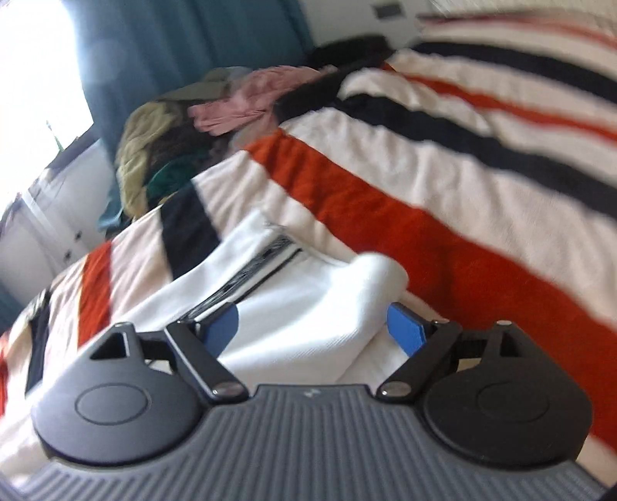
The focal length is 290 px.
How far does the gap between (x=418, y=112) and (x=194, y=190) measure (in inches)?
16.01

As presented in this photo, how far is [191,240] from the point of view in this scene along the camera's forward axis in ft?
1.235

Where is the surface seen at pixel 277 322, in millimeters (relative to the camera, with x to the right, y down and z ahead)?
(-31, 69, 236)

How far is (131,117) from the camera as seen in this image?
1.101m

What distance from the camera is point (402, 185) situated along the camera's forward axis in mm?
323

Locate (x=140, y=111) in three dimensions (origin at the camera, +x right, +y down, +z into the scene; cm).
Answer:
(-84.2, -62.9, 110.3)

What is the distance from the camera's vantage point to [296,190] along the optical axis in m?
0.381

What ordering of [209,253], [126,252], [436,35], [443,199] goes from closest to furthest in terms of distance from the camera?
1. [443,199]
2. [209,253]
3. [126,252]
4. [436,35]

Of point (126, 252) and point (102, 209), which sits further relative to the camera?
point (102, 209)

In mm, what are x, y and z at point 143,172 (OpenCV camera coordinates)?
(-709, -284, 1017)

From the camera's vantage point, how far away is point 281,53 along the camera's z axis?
147.2 centimetres

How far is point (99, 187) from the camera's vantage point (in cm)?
122.5

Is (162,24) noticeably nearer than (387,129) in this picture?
No

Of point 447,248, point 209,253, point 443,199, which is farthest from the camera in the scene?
point 209,253

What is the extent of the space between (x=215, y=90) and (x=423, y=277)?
4.162 feet

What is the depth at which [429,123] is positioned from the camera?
0.394 metres

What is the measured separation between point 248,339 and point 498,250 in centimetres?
22.8

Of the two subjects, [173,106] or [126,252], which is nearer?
[126,252]

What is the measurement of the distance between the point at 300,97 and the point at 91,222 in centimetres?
129.2

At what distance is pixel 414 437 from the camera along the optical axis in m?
0.042

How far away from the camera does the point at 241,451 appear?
3.9 centimetres

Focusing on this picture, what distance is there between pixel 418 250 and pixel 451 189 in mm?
98

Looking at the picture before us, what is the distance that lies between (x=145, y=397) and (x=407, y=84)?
0.618 m
